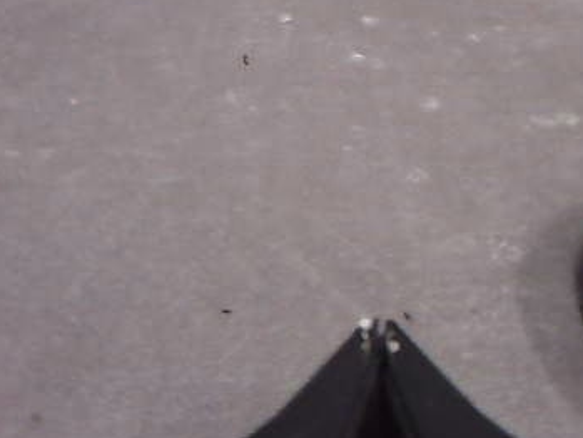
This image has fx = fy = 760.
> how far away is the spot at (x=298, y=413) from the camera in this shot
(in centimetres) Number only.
9.7
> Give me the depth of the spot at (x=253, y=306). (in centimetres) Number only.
31.4
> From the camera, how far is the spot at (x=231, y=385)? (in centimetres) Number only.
28.1
